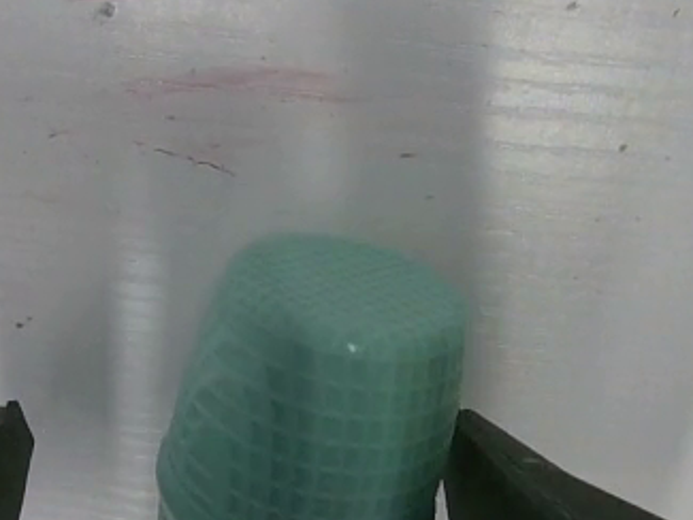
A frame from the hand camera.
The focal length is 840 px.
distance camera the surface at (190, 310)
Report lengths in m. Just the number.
0.149
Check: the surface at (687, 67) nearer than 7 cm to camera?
nope
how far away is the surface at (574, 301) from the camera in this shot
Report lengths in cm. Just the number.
15.1
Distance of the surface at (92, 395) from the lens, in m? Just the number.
0.154
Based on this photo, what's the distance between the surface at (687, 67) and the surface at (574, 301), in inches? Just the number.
1.6
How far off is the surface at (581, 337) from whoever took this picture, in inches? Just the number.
6.0
